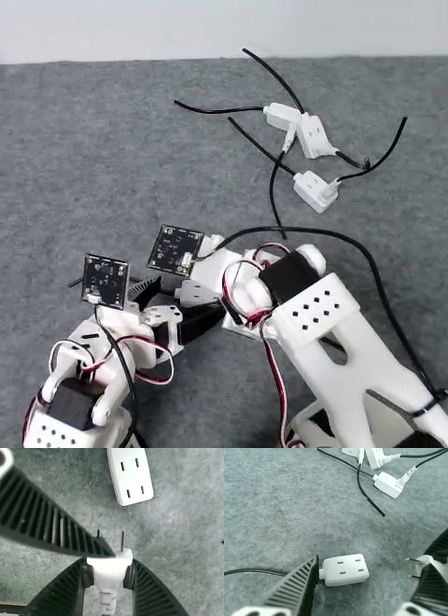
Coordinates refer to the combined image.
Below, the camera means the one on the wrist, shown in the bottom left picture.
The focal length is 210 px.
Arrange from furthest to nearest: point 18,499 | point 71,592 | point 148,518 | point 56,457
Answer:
point 148,518 → point 56,457 → point 71,592 → point 18,499

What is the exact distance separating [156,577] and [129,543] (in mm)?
98

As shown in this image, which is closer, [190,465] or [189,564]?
[190,465]

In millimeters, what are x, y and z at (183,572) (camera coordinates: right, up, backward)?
(76, -43, -216)

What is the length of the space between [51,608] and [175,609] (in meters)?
0.052

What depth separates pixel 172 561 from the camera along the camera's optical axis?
21.1 centimetres

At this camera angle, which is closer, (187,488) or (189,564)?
(187,488)

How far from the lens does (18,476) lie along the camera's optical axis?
2.85 inches

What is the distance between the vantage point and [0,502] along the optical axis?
0.217ft

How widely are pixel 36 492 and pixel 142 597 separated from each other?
64 mm

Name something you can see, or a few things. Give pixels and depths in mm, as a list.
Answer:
- grey mat [207,475]: 187 mm
- white outlet socket [130,471]: 163 mm
- white two-prong plug [107,580]: 114 mm

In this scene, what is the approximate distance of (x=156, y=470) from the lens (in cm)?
18.3

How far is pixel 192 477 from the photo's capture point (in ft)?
0.612

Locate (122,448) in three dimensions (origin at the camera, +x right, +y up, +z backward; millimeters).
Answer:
(9, 64, -159)

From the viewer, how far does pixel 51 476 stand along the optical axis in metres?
0.178

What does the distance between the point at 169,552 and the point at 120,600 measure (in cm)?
7.3

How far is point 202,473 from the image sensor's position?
0.186 meters

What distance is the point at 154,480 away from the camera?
0.608 ft
